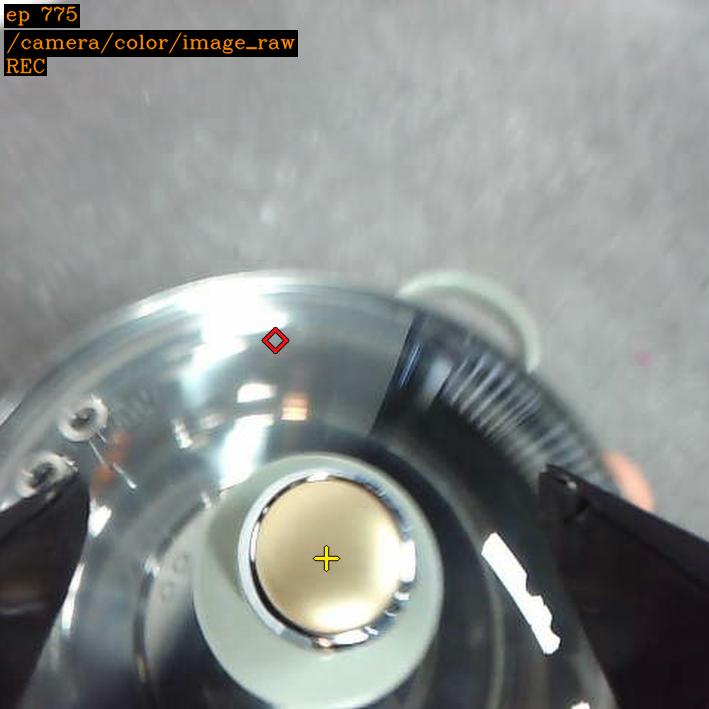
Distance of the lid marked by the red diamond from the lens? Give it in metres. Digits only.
0.279
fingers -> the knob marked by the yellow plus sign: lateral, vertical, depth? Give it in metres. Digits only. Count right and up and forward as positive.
[0.003, -0.038, 0.029]
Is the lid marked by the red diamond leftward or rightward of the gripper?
left
